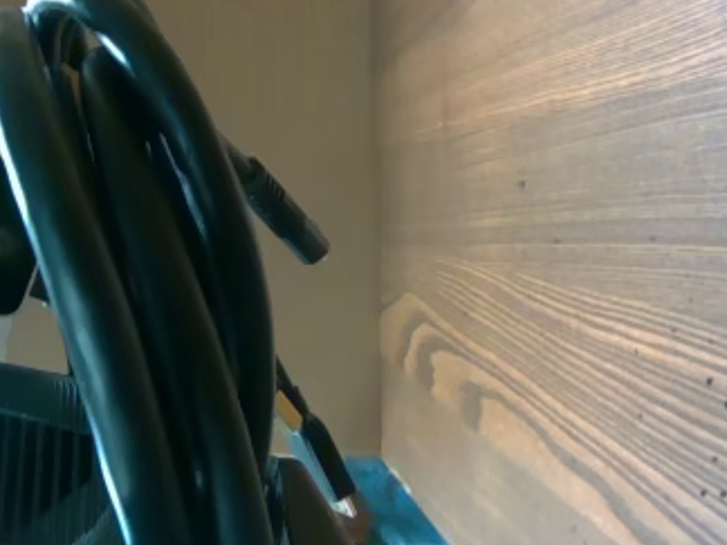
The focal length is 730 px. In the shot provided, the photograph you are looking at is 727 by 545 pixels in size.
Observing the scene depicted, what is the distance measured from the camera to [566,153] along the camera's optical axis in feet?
1.69

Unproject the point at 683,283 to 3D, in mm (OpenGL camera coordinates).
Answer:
(162, -5, -411)

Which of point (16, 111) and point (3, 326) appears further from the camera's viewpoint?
point (3, 326)

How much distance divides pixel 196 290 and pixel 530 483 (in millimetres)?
559

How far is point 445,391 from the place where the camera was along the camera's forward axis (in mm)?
767

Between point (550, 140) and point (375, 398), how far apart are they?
55.8 centimetres

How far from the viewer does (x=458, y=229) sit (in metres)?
0.71

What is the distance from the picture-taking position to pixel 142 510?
0.204 feet

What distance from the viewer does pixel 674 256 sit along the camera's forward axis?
41.7 cm

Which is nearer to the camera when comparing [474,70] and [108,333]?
[108,333]

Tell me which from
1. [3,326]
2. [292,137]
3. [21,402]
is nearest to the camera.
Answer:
[21,402]

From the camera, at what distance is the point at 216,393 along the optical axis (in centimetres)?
6.9

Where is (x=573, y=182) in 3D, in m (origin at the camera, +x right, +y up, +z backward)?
(0.135, 0.060, -0.507)

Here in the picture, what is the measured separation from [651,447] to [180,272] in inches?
16.69

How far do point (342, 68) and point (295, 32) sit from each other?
0.254 feet

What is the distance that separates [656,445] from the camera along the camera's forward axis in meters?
0.44

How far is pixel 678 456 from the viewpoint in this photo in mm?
425

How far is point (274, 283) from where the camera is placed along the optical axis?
0.96m

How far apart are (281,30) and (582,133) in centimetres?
54.8

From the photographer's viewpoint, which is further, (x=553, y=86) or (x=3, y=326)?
(x=553, y=86)

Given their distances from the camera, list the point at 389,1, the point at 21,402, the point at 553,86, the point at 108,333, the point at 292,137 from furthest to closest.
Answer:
the point at 292,137 → the point at 389,1 → the point at 553,86 → the point at 21,402 → the point at 108,333

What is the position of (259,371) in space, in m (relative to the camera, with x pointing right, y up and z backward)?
(-0.012, -0.011, -0.080)

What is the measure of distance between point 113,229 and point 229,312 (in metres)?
0.01
